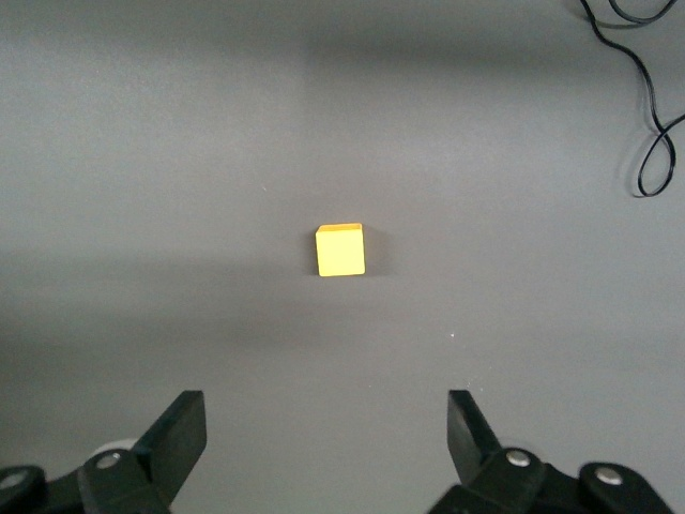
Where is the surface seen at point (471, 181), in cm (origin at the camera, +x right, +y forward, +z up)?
(14.5, 47.6, 8.9)

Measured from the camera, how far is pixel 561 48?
444 millimetres

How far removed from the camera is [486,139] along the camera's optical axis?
0.466m

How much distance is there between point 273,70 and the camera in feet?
1.494

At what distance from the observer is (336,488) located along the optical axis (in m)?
0.572

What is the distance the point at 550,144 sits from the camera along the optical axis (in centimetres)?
46.5

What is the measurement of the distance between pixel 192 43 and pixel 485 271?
42.4 cm

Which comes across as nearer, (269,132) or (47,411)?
(269,132)

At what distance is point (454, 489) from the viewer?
8.7 centimetres

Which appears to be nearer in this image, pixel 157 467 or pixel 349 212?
pixel 157 467

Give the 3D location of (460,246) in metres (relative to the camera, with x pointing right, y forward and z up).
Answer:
(0.137, 0.493, 0.014)

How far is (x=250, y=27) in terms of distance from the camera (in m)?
0.447

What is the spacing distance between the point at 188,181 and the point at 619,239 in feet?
1.682

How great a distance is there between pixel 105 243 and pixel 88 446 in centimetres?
29.0

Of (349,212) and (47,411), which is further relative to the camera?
(47,411)

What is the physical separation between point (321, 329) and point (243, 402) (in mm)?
148

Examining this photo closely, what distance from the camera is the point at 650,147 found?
18.26 inches

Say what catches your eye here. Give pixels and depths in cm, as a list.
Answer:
- block (340, 250): 44.6 cm
